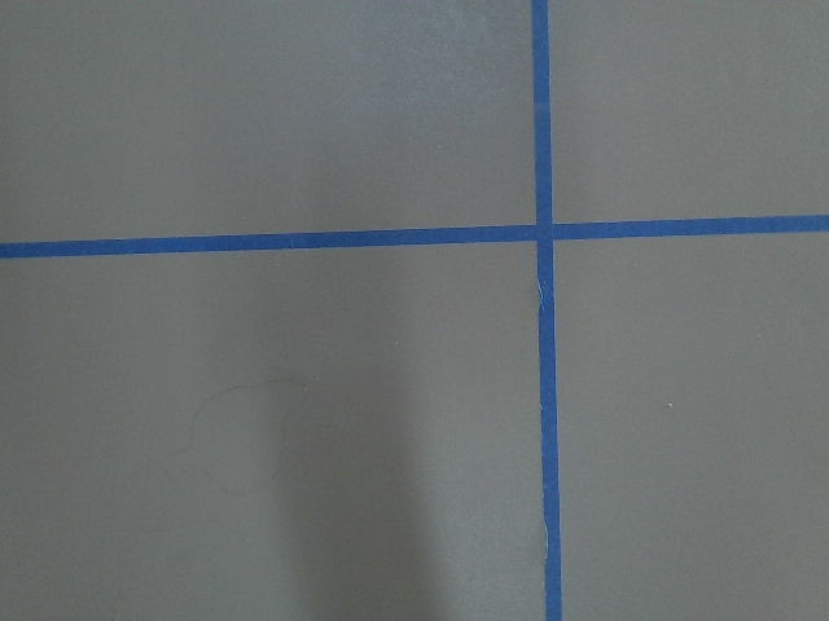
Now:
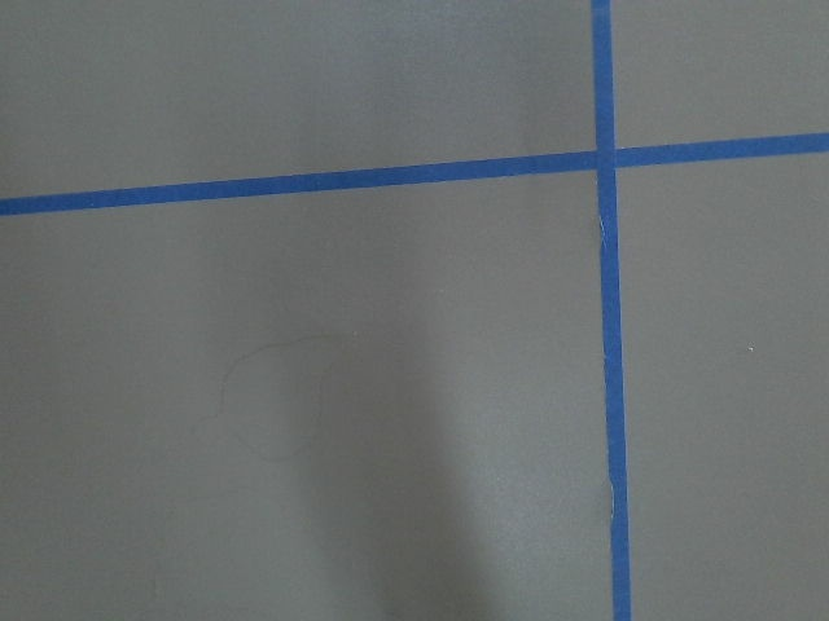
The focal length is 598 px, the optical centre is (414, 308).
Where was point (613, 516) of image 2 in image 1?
[547, 556]
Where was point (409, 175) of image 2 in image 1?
[373, 238]
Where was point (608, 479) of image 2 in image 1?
[543, 521]
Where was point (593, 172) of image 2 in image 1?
[533, 243]
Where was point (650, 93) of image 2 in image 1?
[584, 178]
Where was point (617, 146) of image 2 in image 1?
[554, 222]
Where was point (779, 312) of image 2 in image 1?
[694, 373]
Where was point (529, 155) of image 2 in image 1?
[478, 226]
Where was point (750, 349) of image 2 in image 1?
[670, 405]
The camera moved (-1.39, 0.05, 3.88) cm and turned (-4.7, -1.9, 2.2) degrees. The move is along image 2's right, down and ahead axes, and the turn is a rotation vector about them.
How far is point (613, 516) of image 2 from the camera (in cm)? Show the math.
In image 1: (547, 556)
Lens distortion: small
With the camera's turn undone = (547, 556) rotated by (4.7, 1.9, -2.2) degrees = (572, 497)
Disparity in x = 572 - 613 = -41 px
Pixels from centre = 572 - 414 = 158 px
Depth = (focal length * move right - pixels from centre * move ahead) / disparity = (598 * (-1.39) - 158 * 3.88) / (-41) = (-831.22 - 613.04) / (-41) = -1444.26 / (-41) = 35.2 cm
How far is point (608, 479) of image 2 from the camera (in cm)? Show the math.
In image 1: (543, 521)
Lens distortion: small
With the camera's turn undone = (543, 521) rotated by (4.7, 1.9, -2.2) degrees = (567, 463)
Disparity in x = 567 - 608 = -41 px
Pixels from centre = 567 - 414 = 153 px
Depth = (focal length * move right - pixels from centre * move ahead) / disparity = (598 * (-1.39) - 153 * 3.88) / (-41) = (-831.22 - 593.64) / (-41) = -1424.86 / (-41) = 34.8 cm
